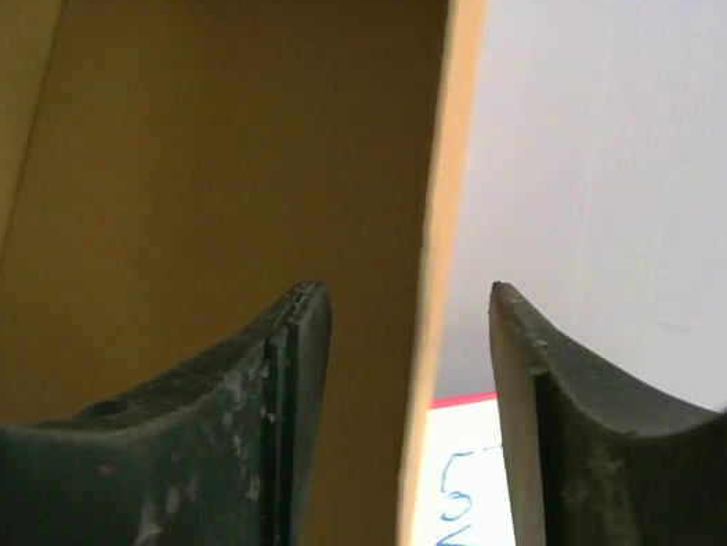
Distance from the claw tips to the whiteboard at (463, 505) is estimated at 16.3 inches.
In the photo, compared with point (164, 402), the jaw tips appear higher.
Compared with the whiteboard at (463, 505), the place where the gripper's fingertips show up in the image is higher.
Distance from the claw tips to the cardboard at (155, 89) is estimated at 6.1 inches.
